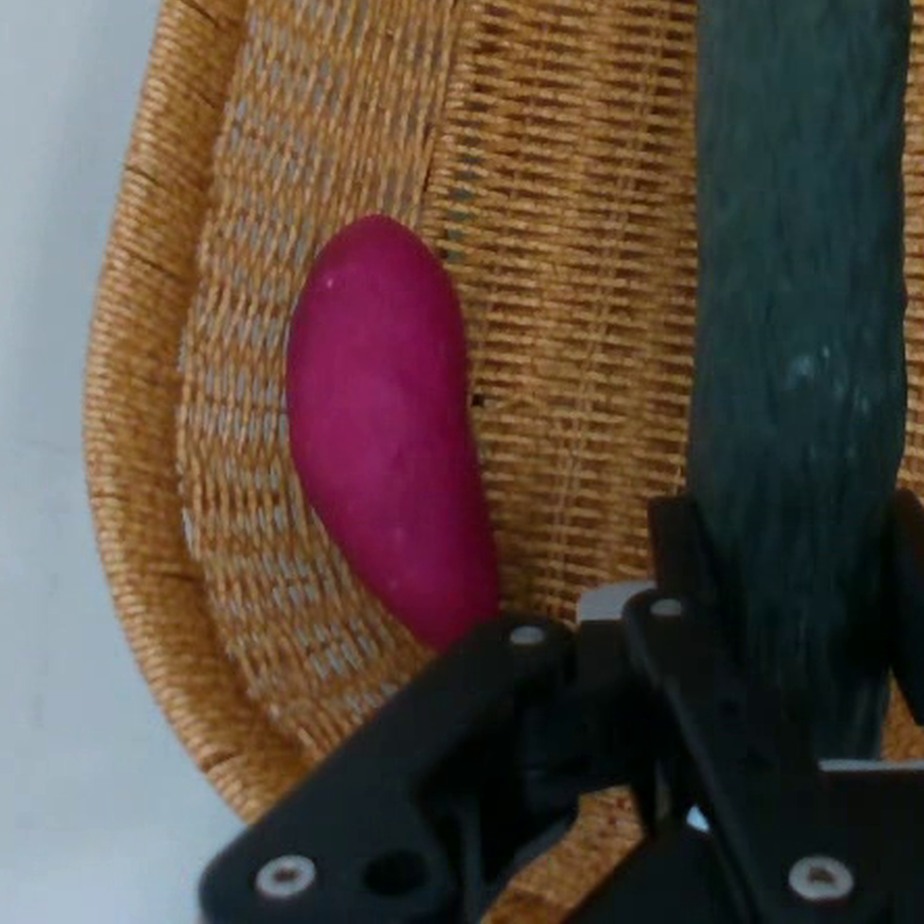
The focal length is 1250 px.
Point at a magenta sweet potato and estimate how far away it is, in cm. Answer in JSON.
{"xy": [394, 435], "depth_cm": 31.3}
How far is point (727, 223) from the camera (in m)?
0.18
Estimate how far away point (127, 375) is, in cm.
31.7
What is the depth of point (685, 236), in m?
0.33
